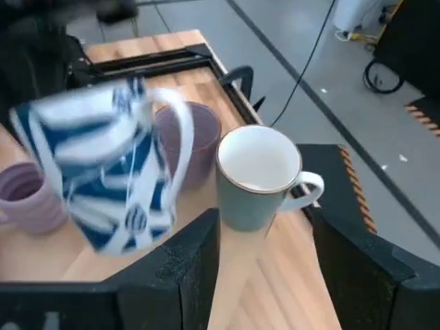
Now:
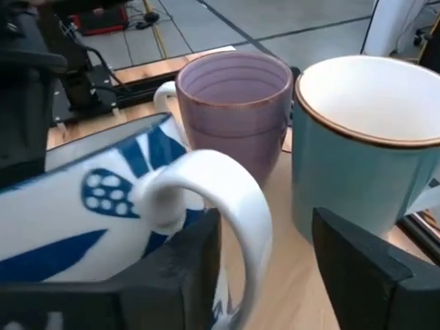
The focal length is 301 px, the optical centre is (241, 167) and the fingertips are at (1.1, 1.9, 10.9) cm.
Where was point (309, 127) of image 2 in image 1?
[221, 176]
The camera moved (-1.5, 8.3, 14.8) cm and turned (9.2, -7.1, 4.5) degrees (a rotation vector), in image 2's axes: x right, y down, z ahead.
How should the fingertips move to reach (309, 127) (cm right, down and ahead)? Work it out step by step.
In image 1: (221, 176)
Lens distortion: small
With the camera's turn undone = (221, 176) rotated by (-9.2, 7.1, -4.5) degrees = (261, 225)
Parallax in y = 225 - 127 = 98 px
Pixels from centre = 225 - 167 = 58 px
Depth = (focal length × move down - pixels from centre × move ahead) / parallax = (301 × 8.3 - 58 × 14.8) / 98 = (2498.3 - 858.4) / 98 = 1639.9 / 98 = 16.7 cm
Right of the camera = (x - centre x) × depth / focal length = (309 - 241) × 16.7 / 301 = 3.8 cm
Down from the camera = (y - centre y) × depth / focal length = (127 - 167) × 16.7 / 301 = -2.2 cm
From the fingertips = (right, down, depth) - fingertips = (3.8, -2.2, 16.7) - (1.1, 1.9, 10.9) = (2.7, -4.1, 5.8) cm
Would the fingertips close on that exact spot? no
